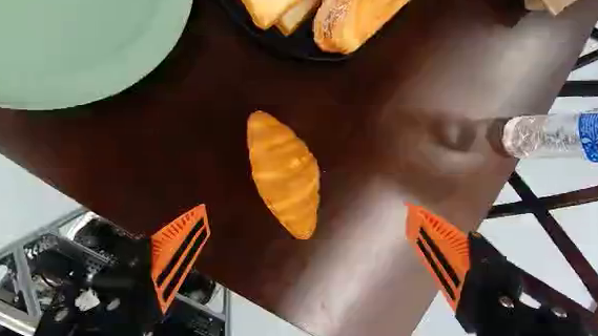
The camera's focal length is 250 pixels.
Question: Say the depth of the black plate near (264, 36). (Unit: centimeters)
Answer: 26.1 cm.

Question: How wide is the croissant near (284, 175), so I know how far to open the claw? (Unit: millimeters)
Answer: 66 mm.

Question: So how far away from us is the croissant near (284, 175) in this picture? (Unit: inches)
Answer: 9.5 in.

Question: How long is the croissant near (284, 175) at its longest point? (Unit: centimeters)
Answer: 12.9 cm.

